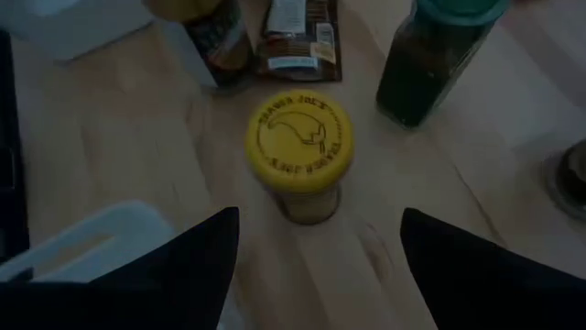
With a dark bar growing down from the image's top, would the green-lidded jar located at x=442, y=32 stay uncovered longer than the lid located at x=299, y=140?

no

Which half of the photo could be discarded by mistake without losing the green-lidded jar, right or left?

left

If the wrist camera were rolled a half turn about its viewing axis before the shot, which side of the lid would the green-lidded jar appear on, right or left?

left

